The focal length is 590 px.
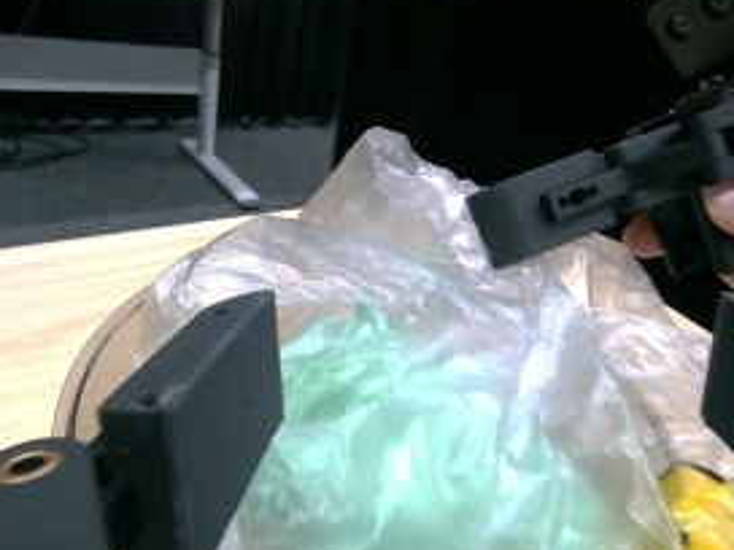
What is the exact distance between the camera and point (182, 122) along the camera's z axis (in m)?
2.537

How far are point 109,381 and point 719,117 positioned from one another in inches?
6.75

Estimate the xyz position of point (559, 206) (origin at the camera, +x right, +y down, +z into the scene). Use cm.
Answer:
(5.4, -1.9, 16.0)

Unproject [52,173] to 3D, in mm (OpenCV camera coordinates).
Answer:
(-968, -314, 1963)

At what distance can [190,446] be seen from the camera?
0.073 m

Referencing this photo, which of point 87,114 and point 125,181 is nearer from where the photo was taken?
point 125,181

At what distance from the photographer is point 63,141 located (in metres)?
2.170

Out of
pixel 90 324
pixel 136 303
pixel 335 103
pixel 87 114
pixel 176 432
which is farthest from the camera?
pixel 335 103

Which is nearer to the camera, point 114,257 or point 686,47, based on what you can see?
point 686,47

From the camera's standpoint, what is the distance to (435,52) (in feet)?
5.116

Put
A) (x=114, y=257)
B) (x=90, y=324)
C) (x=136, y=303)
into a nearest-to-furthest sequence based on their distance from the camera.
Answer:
(x=136, y=303)
(x=90, y=324)
(x=114, y=257)

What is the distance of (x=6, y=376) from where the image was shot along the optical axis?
0.353 m

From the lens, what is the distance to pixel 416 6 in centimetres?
148.0

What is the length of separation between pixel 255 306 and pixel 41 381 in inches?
12.25

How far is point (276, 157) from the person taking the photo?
7.880 feet

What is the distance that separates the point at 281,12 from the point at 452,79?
1.137 meters

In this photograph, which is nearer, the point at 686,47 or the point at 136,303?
the point at 136,303

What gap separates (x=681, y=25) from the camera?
0.198m

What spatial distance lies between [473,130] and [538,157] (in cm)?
23.8

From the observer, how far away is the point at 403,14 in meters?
1.477

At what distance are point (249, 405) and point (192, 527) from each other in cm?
2.1

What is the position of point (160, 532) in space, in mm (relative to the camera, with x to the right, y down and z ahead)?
(-24, 31, 72)

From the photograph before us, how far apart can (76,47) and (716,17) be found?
6.595ft
